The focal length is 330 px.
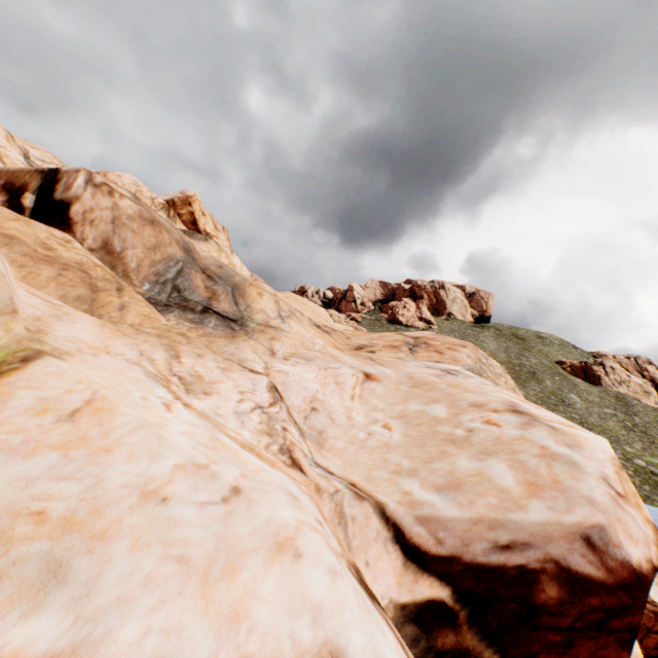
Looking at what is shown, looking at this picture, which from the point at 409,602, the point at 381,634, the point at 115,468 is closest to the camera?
the point at 381,634

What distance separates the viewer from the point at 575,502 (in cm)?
560

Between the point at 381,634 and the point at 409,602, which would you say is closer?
the point at 381,634

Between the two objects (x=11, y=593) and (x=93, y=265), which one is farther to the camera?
(x=93, y=265)

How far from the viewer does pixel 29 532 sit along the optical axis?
2738 millimetres

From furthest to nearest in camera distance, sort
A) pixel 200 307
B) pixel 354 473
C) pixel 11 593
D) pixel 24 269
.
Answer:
1. pixel 200 307
2. pixel 24 269
3. pixel 354 473
4. pixel 11 593

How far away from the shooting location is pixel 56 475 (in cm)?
318

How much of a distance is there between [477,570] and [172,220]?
25741 millimetres

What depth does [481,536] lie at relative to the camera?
215 inches

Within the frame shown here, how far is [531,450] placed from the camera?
22.4ft

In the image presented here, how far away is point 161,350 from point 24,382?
3.61 metres

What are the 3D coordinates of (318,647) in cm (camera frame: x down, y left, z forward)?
(248, 8, 257)

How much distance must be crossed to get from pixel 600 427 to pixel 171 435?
62.0 metres

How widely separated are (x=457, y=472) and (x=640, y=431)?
200 feet

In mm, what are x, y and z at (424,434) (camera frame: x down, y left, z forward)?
(2547, -2299, 7953)

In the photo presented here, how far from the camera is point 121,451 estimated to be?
3.49 meters

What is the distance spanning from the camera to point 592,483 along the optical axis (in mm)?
5965

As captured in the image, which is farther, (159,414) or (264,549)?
(159,414)

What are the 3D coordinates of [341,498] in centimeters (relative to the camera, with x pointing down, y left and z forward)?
(280, -21, 544)

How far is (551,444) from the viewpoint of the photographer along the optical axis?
6902 millimetres

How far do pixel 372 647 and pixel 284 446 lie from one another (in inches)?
137

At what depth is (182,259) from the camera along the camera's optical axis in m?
11.3

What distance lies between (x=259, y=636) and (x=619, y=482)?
7.31m
